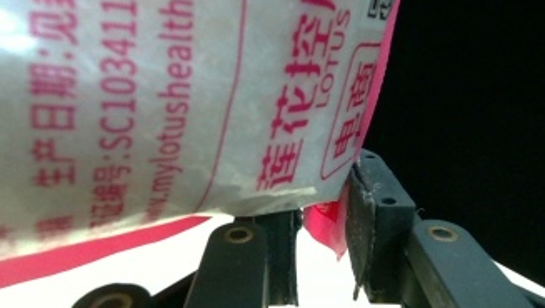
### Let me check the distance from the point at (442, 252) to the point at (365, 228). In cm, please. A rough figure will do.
2 centimeters

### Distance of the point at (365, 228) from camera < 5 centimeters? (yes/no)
no

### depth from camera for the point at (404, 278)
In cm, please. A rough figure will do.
8 centimeters

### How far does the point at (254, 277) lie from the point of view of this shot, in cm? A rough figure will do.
6 centimeters

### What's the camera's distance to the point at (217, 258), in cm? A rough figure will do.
6 centimeters

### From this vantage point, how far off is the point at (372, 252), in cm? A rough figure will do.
8 centimeters

